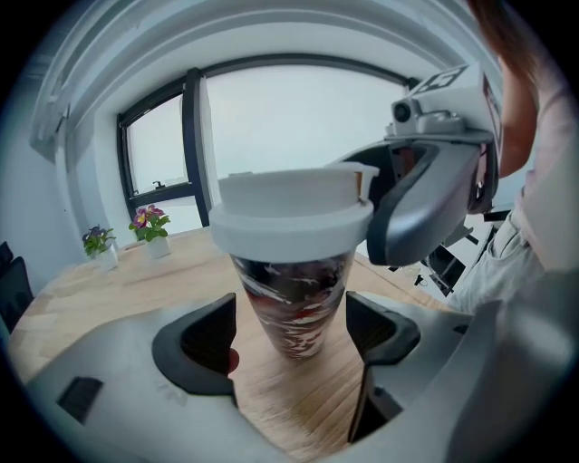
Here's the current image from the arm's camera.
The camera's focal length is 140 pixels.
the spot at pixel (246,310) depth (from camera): 193 millimeters.
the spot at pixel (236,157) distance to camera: 856 millimeters.
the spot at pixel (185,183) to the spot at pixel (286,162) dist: 771 millimeters.
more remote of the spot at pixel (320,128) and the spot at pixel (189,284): The spot at pixel (320,128).
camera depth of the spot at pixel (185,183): 850 millimeters.
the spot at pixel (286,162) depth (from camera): 886 millimeters.
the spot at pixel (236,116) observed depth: 732 millimeters.
